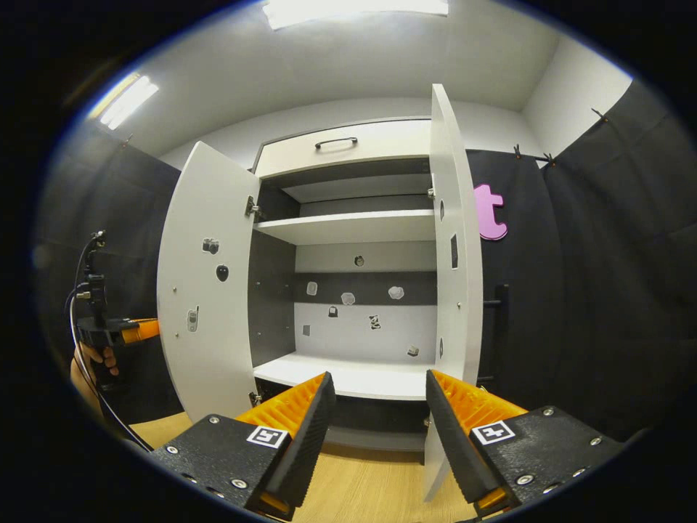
Between the surface at column 205, row 343 and the surface at column 422, row 349, which is further from where the shot was taken?
surface at column 422, row 349
For the log: distance between the surface at column 422, row 349 and the back panel near column 364, row 288 (inches)?
12
how far apart the surface at column 559, row 314 and the surface at column 449, row 174
Measure in inches.
37
Say how far the surface at column 293, row 271 is from the surface at column 205, row 343. Measure in inches.
20
Which is further off, the surface at column 449, row 174 or the surface at column 356, row 308?
surface at column 356, row 308
Tell me if the back panel near column 364, row 288 is nearer to the camera than 69 inches. (yes/no)
yes
Let me know the depth of the surface at column 361, row 241. Measure in inches.
32
